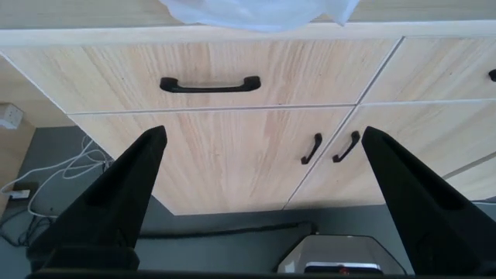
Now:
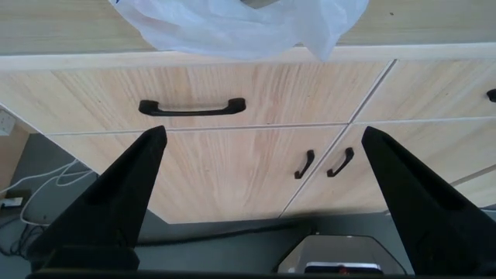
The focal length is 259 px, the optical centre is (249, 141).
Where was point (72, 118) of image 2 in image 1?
[94, 97]
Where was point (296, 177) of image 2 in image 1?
[302, 163]
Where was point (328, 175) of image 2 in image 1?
[334, 161]
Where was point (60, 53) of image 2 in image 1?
[92, 27]
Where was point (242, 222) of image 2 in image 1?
[247, 214]
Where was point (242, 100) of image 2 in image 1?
[257, 78]
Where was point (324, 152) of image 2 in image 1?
[331, 135]
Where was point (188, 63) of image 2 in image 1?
[210, 39]
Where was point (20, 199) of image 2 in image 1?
[27, 191]
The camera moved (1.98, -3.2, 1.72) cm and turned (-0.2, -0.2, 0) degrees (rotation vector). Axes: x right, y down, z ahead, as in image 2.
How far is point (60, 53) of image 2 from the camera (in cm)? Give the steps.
Same point in image 1: (92, 27)
Lens distortion: small
With the camera's turn undone = (92, 27) rotated by (0.2, 0.2, 0) degrees = (93, 26)
Shift in x = 93 - 60 = 33 px
Pixels from centre = 93 - 249 = -156 px
Depth = (focal length × move right - pixels from centre × move ahead) / shift = (259 × 1.98 - (-156) × 1.72) / 33 = (512.82 - (-268.32)) / 33 = 781.14 / 33 = 23.7 cm
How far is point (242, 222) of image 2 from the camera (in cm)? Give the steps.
Same point in image 1: (247, 214)
Lens distortion: small
With the camera's turn undone = (247, 214) rotated by (0.2, 0.2, 0) degrees = (248, 213)
Shift in y = 213 - 222 = -9 px, too small to triangulate
Depth ≈ 102.4 cm
